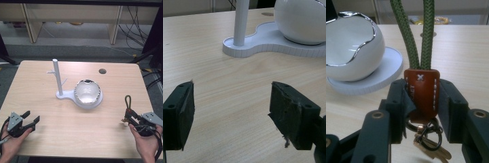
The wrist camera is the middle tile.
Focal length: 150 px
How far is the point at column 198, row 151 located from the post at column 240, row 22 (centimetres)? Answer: About 20.1cm, straight-line.
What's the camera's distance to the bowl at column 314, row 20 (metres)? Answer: Looks like 0.247m.
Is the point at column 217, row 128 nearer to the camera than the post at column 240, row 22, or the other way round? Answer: The point at column 217, row 128 is closest.
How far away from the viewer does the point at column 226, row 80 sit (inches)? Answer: Roughly 8.1in.
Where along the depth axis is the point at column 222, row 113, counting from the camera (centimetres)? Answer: It's 15.7cm away.
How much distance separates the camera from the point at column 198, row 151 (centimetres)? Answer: Around 12.1cm.
